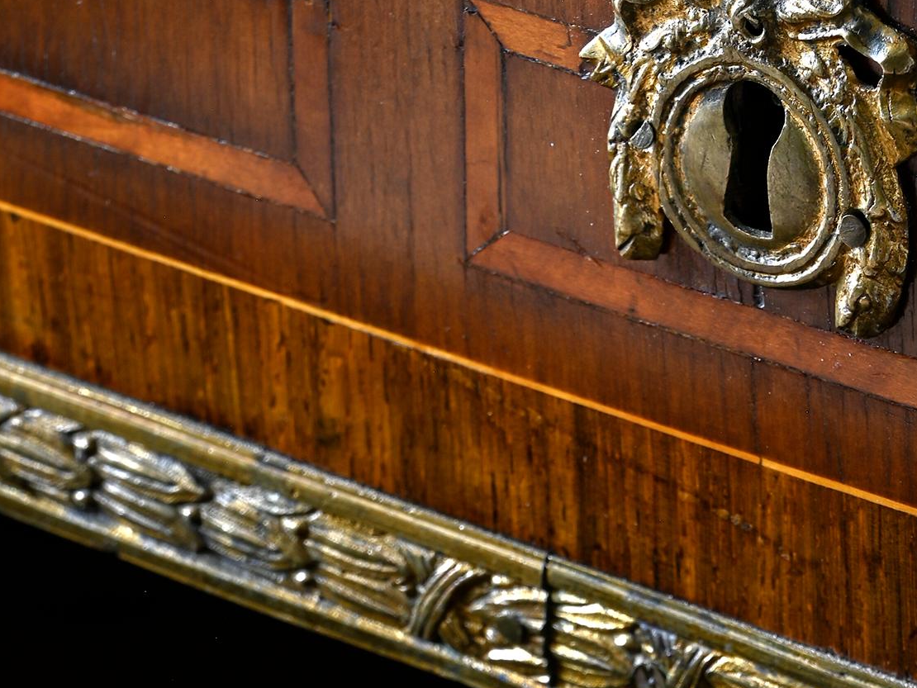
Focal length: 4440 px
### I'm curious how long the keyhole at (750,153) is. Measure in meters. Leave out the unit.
0.021

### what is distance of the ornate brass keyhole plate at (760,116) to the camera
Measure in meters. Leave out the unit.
0.612

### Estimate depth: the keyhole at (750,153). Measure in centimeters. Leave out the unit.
61.3

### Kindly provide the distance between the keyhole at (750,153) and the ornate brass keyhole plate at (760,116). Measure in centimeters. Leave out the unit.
0.5

